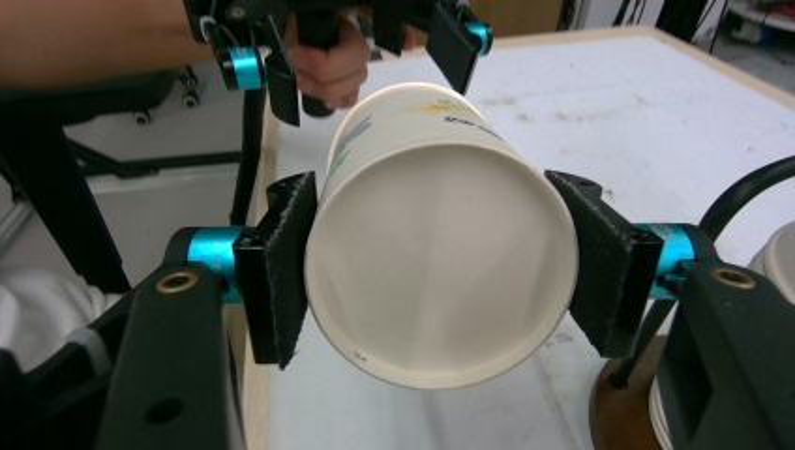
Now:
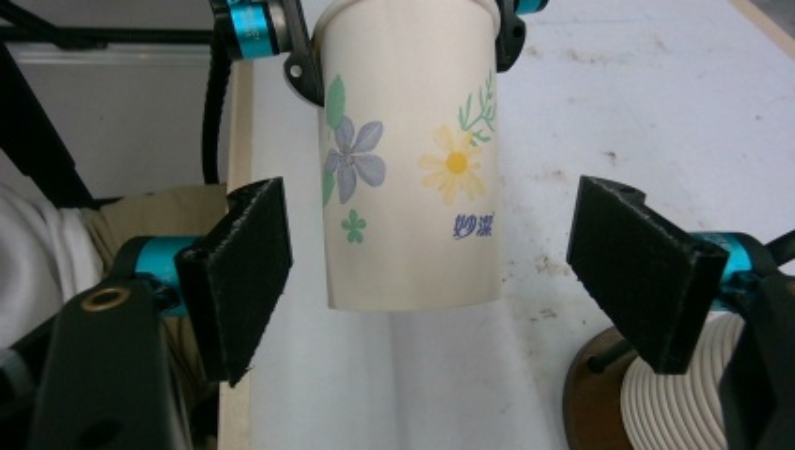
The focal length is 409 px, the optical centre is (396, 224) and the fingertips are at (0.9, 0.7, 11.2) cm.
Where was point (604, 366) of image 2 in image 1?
[625, 380]
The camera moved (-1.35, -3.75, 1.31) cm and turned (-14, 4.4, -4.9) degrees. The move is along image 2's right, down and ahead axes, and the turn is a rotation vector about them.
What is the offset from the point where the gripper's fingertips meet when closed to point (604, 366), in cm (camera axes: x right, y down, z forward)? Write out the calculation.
Match in image 1: (625, 380)
Lens distortion: small
With the camera's turn undone = (625, 380) rotated by (14, -4.4, 4.9) degrees = (564, 285)
Parallax in y = 285 − 366 = -81 px
Pixels from centre = 285 − 224 = 61 px
Depth = (focal length × move down − pixels from centre × move ahead) ÷ parallax = (409 × (-3.75) − 61 × 1.31) ÷ (-81) = (-1533.75 − 79.91) ÷ (-81) = -1613.66 ÷ (-81) = 19.9 cm
Right of the camera = (x − centre x) × depth ÷ focal length = (604 − 396) × 19.9 ÷ 409 = 10.1 cm
Down from the camera = (y − centre y) × depth ÷ focal length = (366 − 224) × 19.9 ÷ 409 = 6.9 cm
Offset = (right, down, depth) − fingertips = (10.1, 6.9, 19.9) − (0.9, 0.7, 11.2) = (9.2, 6.2, 8.7) cm
Between the fingers? no
